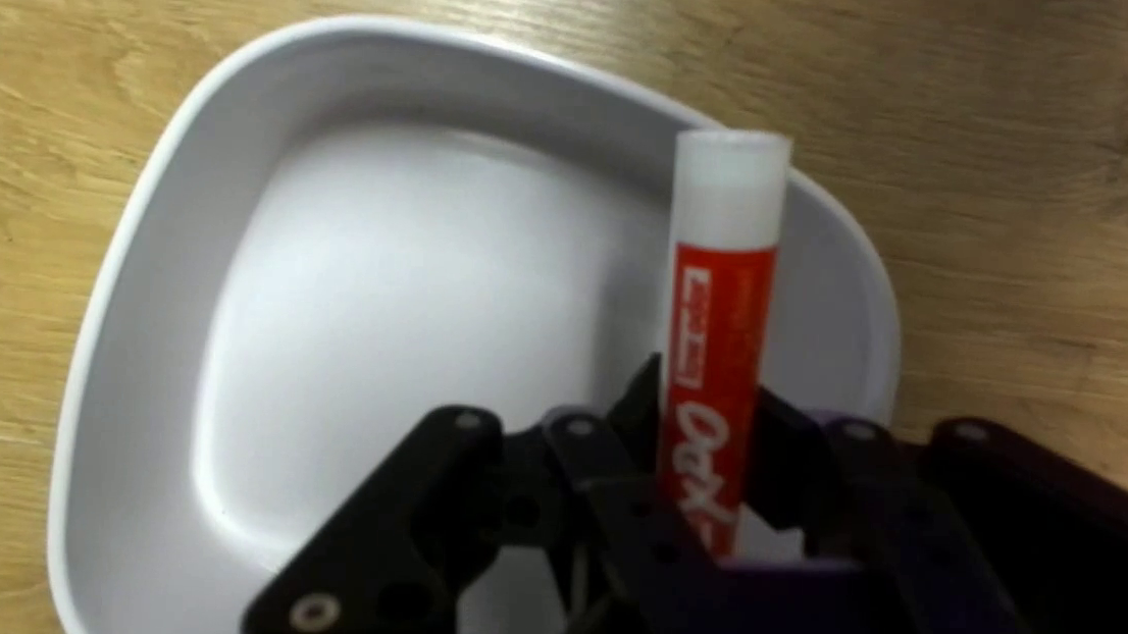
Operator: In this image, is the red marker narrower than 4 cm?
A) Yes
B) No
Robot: A)
